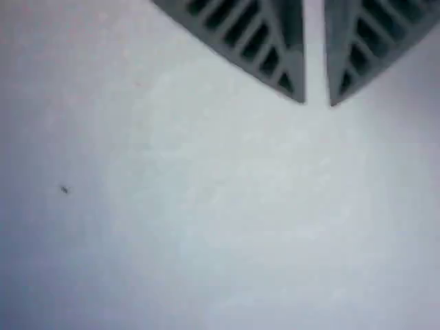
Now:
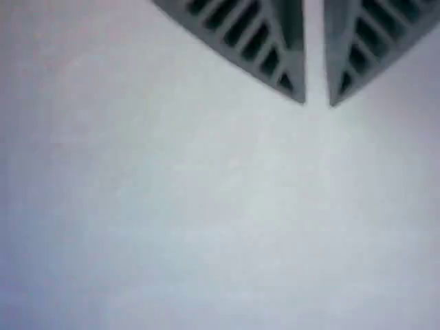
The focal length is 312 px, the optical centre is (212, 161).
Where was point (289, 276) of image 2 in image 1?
[259, 266]
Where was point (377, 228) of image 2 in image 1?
[342, 209]
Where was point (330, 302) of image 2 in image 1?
[301, 287]
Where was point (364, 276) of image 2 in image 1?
[332, 257]
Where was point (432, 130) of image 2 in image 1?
[389, 108]
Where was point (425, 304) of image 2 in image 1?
[395, 279]
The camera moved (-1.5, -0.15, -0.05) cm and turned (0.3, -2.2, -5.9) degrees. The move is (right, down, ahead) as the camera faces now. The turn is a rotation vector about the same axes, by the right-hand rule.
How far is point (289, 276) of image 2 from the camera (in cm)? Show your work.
Same point in image 1: (259, 266)
Lens distortion: small
Without the rotation = (259, 266) rotated by (-0.3, 2.2, 5.9) degrees = (260, 273)
Shift in x = 260 - 289 = -29 px
Pixels from centre = 260 - 212 = 48 px
Depth = (focal length · move right - pixels from centre · move ahead) / shift = (312 · (-1.5) - 48 · (-0.05)) / (-29) = (-468 - (-2.4)) / (-29) = -465.6 / (-29) = 16.1 cm
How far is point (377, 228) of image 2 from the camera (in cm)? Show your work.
Same point in image 1: (342, 209)
Lens distortion: small
Without the rotation = (342, 209) rotated by (-0.3, 2.2, 5.9) degrees = (351, 225)
Shift in x = 351 - 377 = -26 px
Pixels from centre = 351 - 212 = 139 px
Depth = (focal length · move right - pixels from centre · move ahead) / shift = (312 · (-1.5) - 139 · (-0.05)) / (-26) = (-468 - (-6.95)) / (-26) = -461.05 / (-26) = 17.7 cm
